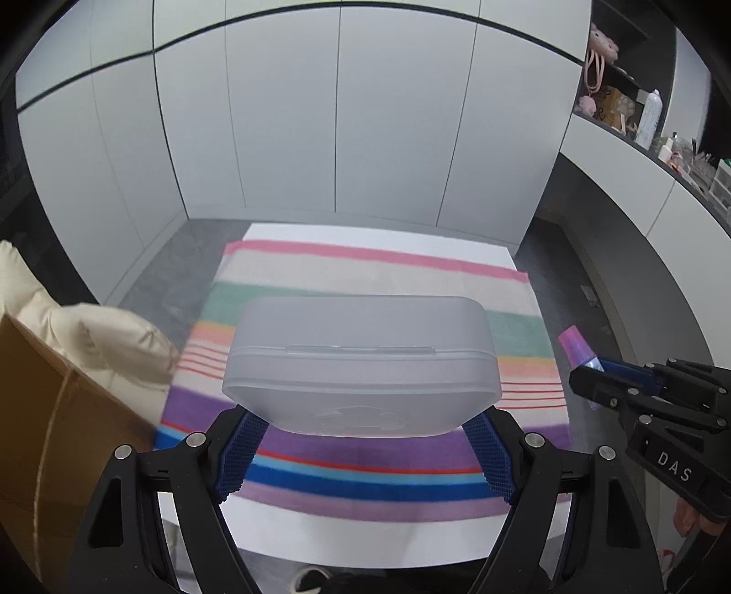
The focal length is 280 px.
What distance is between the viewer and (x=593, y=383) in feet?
0.392

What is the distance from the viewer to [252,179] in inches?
45.17

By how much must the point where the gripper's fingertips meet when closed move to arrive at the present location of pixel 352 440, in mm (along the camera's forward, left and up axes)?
(158, 12, -112)

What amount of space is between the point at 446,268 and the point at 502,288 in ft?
0.360

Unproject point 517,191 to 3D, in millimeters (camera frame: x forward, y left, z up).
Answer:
(995, -657, 501)

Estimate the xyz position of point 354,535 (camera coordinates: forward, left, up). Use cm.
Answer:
(21.9, 0.9, -23.3)

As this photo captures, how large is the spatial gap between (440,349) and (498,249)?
0.550 metres

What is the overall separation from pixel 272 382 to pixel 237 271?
0.429 metres

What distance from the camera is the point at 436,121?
2.794 ft

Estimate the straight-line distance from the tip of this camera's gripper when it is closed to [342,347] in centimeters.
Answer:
6.5

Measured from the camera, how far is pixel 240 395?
2.90 inches

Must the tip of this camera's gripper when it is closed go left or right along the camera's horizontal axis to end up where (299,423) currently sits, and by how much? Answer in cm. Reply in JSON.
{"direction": "left", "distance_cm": 2.6}

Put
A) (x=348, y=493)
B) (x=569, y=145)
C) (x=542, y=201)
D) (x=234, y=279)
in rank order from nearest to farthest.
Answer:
1. (x=348, y=493)
2. (x=234, y=279)
3. (x=569, y=145)
4. (x=542, y=201)

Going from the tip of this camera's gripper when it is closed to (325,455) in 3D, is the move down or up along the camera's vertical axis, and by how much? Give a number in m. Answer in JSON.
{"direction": "down", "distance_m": 0.126}

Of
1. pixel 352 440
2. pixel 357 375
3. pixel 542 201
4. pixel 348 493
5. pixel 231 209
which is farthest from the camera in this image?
pixel 542 201

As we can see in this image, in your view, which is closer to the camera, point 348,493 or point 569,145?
point 348,493

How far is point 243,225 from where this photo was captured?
4.273 feet

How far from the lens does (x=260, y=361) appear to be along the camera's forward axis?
0.069 meters

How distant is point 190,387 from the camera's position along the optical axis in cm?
30.4

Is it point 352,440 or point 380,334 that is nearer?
point 380,334

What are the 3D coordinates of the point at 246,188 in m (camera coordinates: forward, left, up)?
(1.187, 0.570, 0.579)

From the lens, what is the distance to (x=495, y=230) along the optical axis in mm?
1175

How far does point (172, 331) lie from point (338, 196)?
89.7 cm

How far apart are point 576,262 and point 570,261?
0.053m

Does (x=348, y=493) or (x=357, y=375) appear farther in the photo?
(x=348, y=493)

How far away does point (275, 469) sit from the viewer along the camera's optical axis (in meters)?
0.258

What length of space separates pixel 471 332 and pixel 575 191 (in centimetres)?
205.4
